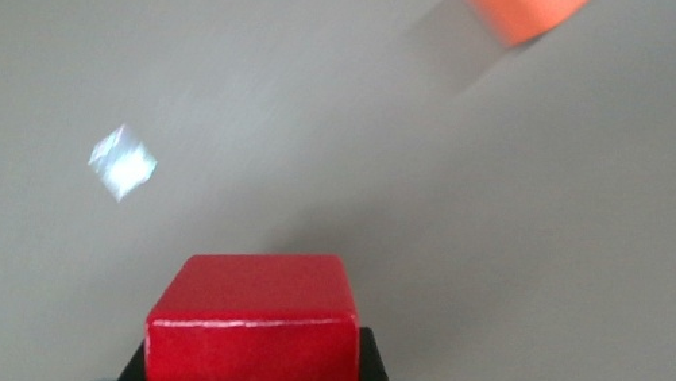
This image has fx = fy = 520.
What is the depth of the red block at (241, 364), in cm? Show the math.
Physical span ≈ 5.0 cm
Edge pixels: (146, 364), (358, 364)
Span in the image = 358 − 146 = 212 px
Depth = focal length × physical span / span in the image = 520 × 5.0 / 212 = 12.3 cm
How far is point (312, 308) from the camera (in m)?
0.123
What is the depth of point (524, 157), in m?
0.321
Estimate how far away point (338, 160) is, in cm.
31.3
